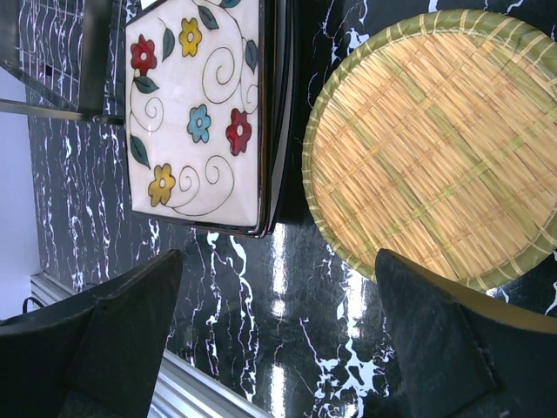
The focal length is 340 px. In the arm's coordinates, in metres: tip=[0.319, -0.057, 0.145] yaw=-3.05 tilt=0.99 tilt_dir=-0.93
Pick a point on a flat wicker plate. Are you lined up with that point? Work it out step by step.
Flat wicker plate: pixel (426, 139)
Where the gripper would land if it went straight down: (385, 228)
Error right in the image ≈ 0.027 m
Error up in the image ≈ 0.061 m
Image right, in the arm's axes = (cos(yaw), sin(yaw)) = (cos(-3.05), sin(-3.05)) = (-0.996, -0.091)
Image up, in the arm's axes = (-sin(yaw), cos(yaw)) = (0.091, -0.996)
Move = error right × image right + error up × image up = 0.027 × (-0.996, -0.091) + 0.061 × (0.091, -0.996) = (-0.021, -0.063) m
Goal = tip + move = (0.319, -0.057) + (-0.021, -0.063) = (0.298, -0.120) m
Length of the move = √((-0.021)² + (-0.063)²) = 0.066 m
Lined up (within 0.02 m)? 0.066 ≥ 0.02, so no
